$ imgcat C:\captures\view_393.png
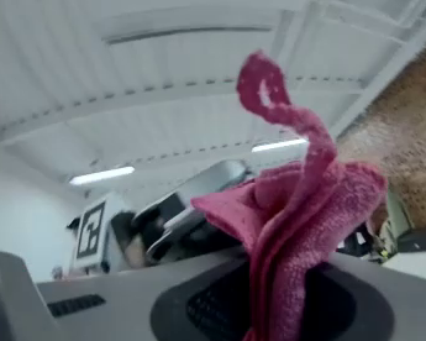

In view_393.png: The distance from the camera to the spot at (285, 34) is 1.6 metres.
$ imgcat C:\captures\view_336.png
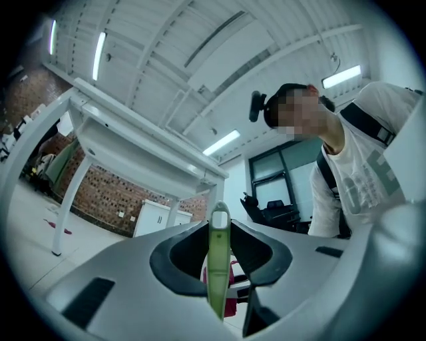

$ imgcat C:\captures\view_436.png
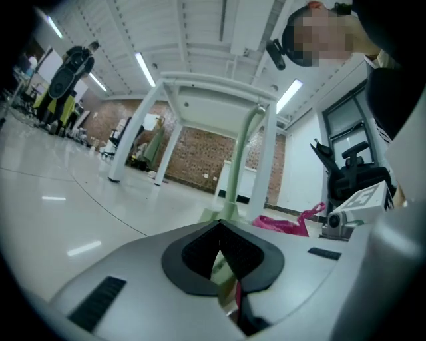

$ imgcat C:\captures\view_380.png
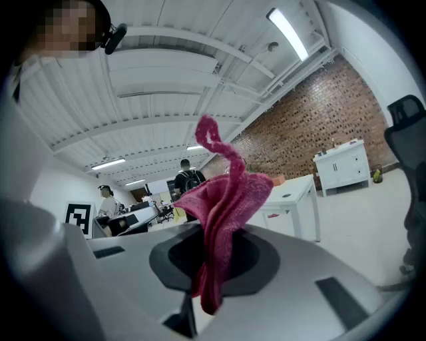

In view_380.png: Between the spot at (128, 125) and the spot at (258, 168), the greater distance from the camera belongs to the spot at (258, 168).
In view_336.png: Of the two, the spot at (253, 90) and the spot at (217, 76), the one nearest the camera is the spot at (217, 76).
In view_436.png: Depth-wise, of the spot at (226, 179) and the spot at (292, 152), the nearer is the spot at (226, 179).
